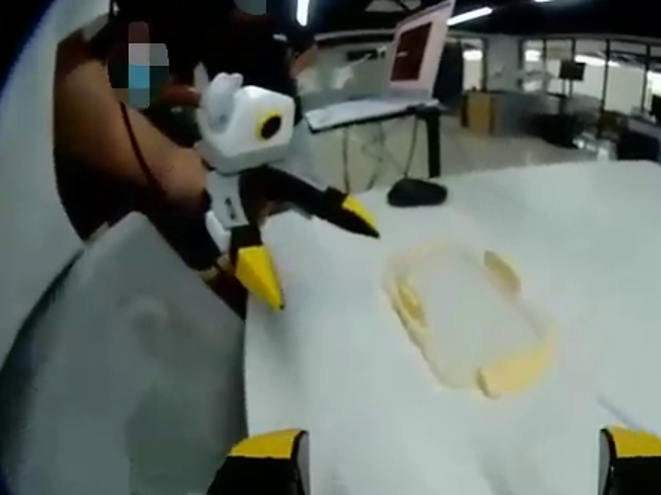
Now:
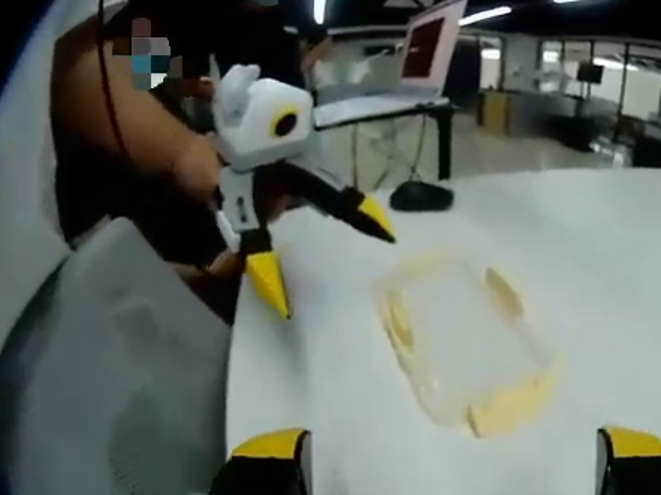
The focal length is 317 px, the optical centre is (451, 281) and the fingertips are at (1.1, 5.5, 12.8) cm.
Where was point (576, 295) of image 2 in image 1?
[570, 275]
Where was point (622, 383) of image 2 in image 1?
[619, 354]
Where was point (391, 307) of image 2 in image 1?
[398, 286]
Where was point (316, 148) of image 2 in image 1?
[304, 151]
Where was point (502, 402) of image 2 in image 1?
[510, 366]
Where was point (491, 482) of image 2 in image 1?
[505, 436]
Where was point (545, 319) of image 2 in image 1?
[544, 295]
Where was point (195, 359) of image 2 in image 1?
[209, 346]
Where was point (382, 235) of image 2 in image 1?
[367, 232]
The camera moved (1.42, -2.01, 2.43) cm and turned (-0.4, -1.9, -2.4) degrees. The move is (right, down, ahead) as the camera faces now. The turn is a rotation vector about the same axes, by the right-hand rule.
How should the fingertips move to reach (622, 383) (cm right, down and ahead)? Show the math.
Match in image 1: (619, 354)
Lens distortion: too large to triangulate
Estimated depth ≈ 22.5 cm
Right of the camera ≈ 14.2 cm
Down from the camera ≈ 8.4 cm
Offset = (right, down, depth) - fingertips = (14.2, 8.4, 22.5) - (1.1, 5.5, 12.8) = (13.1, 2.9, 9.7) cm
Between the fingers? no
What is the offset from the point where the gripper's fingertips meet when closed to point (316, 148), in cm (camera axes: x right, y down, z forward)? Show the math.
Match in image 1: (304, 151)
Lens distortion: too large to triangulate
Estimated depth ≈ 26.5 cm
Right of the camera ≈ -12.9 cm
Down from the camera ≈ -12.8 cm
Offset = (right, down, depth) - fingertips = (-12.9, -12.8, 26.5) - (1.1, 5.5, 12.8) = (-14.0, -18.3, 13.7) cm
Between the fingers? no
